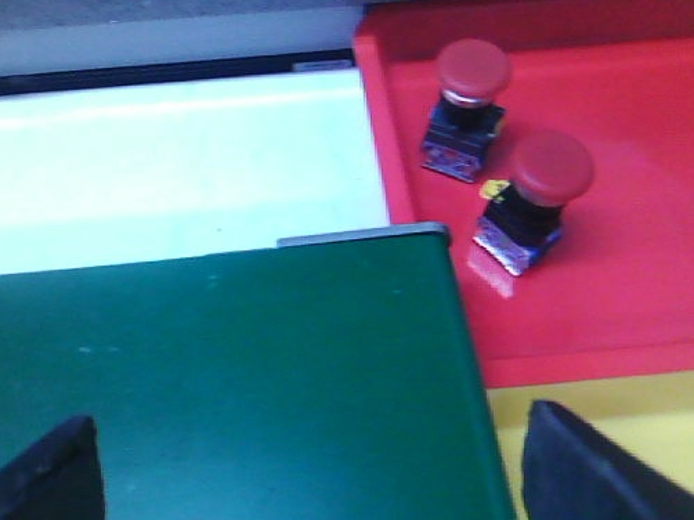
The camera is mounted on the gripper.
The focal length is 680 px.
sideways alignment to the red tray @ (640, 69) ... right 0.21 m
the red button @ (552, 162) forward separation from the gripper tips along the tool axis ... 0.21 m
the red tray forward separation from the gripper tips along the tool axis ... 0.36 m
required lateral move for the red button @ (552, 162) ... right
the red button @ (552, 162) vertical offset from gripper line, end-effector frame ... up 0.01 m
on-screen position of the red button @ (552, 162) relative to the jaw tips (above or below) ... above
